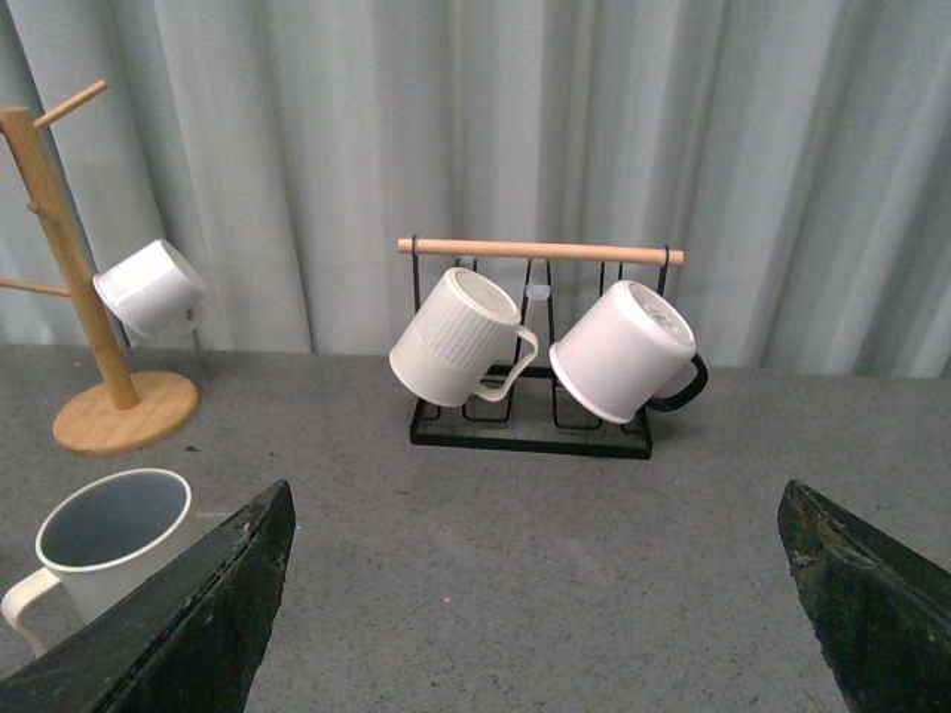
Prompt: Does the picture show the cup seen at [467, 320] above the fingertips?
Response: Yes.

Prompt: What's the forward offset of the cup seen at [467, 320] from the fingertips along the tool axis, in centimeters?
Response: Close to 34.8 cm.

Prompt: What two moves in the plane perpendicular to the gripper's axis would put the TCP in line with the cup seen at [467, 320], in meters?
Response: It's 0.017 m to the left and 0.136 m down.

